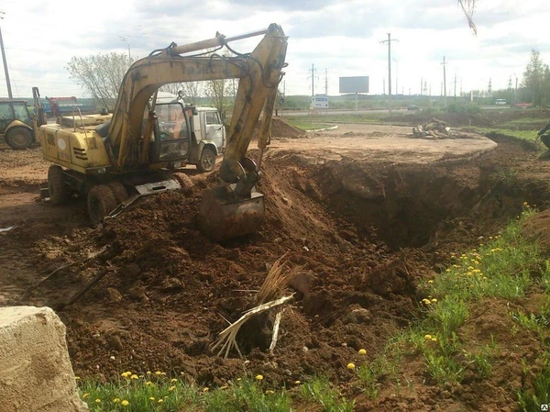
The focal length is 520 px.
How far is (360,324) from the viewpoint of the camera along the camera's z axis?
200 inches

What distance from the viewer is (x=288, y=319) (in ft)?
18.3

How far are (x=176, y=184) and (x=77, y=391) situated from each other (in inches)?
279

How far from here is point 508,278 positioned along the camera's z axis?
5.11m

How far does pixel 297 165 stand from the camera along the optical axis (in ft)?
41.7

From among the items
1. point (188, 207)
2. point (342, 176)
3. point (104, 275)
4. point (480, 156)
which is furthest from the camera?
point (480, 156)

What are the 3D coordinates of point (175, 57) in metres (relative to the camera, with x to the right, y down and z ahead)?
(-1.63, -2.43, 8.58)

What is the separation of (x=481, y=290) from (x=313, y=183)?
6.87 m

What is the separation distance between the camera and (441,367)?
3816 millimetres

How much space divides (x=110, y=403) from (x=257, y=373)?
1205mm

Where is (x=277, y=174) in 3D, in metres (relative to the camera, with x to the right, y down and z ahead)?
(0.05, -0.67, 11.23)

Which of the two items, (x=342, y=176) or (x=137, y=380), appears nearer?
(x=137, y=380)

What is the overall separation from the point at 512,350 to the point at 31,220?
30.6ft

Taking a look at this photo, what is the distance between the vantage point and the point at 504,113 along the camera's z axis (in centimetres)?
3728

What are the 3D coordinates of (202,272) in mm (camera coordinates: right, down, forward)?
(-1007, 912, 7227)

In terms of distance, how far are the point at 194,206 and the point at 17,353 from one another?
5872mm

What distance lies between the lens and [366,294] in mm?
5852

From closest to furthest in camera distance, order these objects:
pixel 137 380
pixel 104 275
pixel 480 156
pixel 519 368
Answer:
1. pixel 519 368
2. pixel 137 380
3. pixel 104 275
4. pixel 480 156

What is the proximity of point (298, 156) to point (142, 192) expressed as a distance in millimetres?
5191

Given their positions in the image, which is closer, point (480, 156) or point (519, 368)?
point (519, 368)

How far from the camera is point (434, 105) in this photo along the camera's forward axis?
64.5 metres

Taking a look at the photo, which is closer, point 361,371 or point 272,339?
point 361,371

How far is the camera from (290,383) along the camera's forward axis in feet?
13.8
